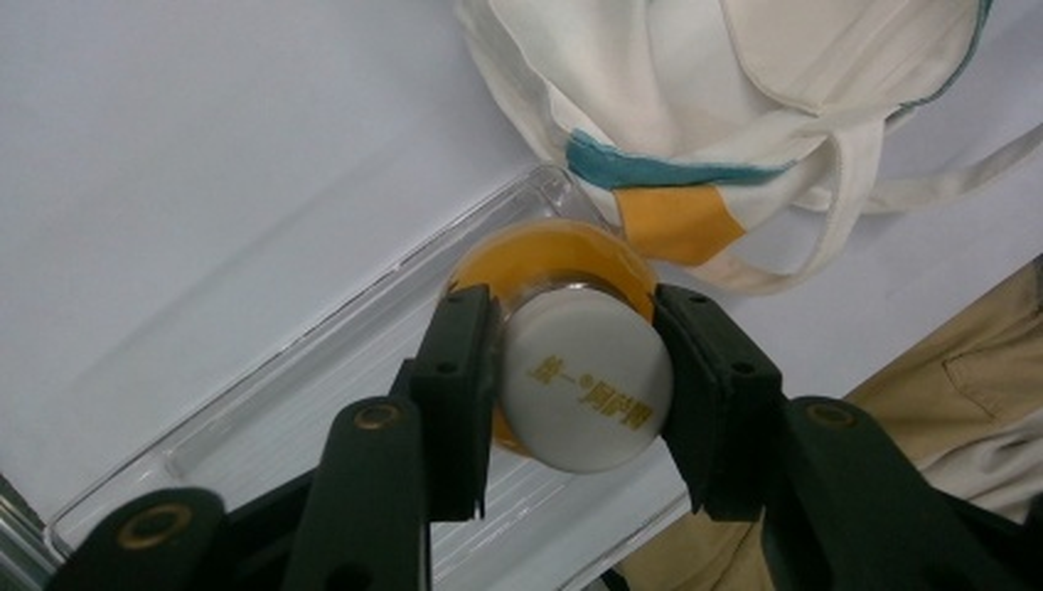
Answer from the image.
1. Which is closest to the camera between the white cap near 589,377 and the cream tote bag near 714,107?
Between the cream tote bag near 714,107 and the white cap near 589,377, the nearer to the camera turns out to be the white cap.
2. how wide is the white cap near 589,377, more than 1 cm? Reply YES or NO.
YES
